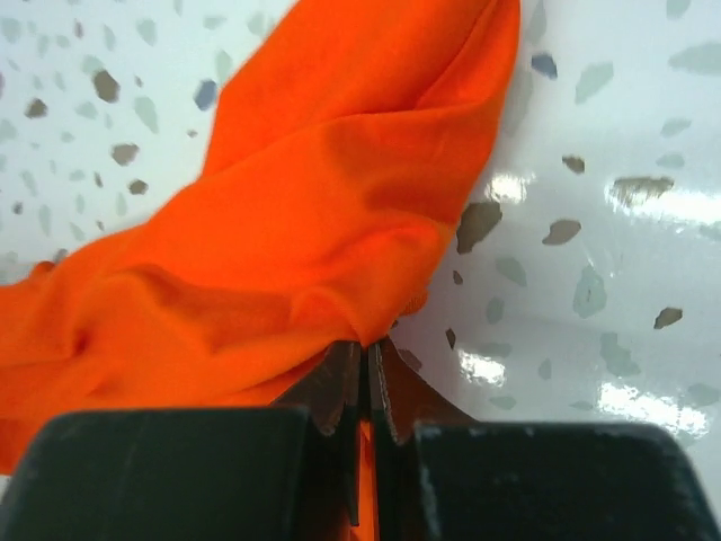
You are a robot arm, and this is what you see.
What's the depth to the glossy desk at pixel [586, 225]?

16.6 centimetres

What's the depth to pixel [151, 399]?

22.4 centimetres

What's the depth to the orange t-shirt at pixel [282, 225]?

17.3 centimetres

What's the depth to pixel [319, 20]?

17.6 centimetres

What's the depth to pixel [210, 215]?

19.3 centimetres

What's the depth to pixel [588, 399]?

17.5 centimetres

